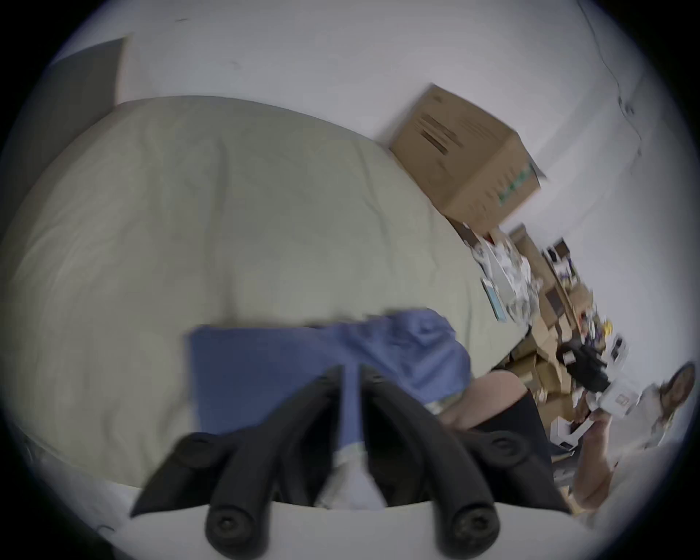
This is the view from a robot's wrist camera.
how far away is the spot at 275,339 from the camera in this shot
0.190m
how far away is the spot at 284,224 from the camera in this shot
0.335m
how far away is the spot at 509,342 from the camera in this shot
0.564m
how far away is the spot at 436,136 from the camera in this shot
0.798m
